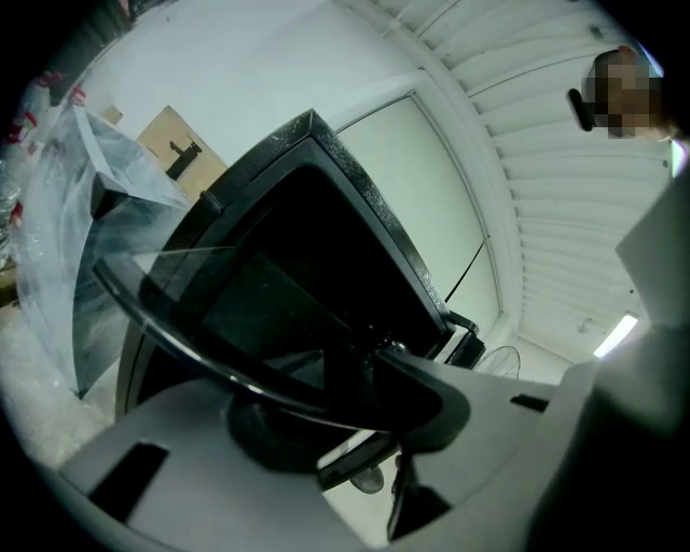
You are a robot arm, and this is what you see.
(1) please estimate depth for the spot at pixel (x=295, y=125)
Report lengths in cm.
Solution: About 9.9 centimetres.
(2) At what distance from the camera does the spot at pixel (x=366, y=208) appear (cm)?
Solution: About 14.1 centimetres.
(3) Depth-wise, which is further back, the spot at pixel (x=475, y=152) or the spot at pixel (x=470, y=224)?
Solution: The spot at pixel (x=470, y=224).
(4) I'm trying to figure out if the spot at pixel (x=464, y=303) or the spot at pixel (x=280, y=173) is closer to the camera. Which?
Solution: The spot at pixel (x=280, y=173).
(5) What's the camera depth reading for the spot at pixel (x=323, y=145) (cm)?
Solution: About 11.2 centimetres.
